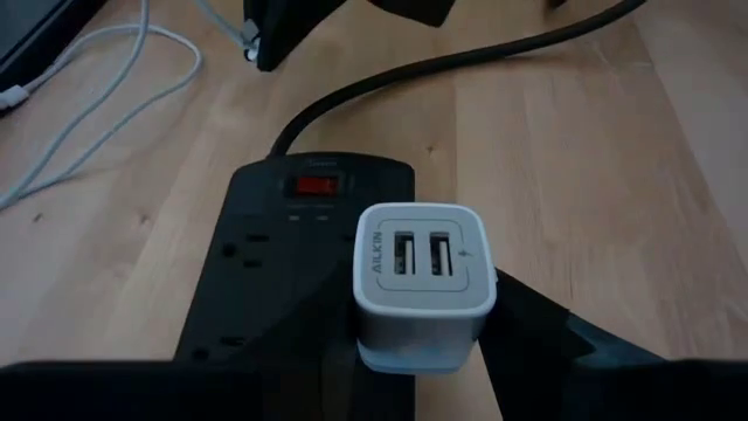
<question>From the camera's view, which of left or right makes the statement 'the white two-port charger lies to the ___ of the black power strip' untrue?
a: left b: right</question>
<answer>a</answer>
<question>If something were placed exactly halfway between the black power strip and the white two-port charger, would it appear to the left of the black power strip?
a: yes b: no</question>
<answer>b</answer>
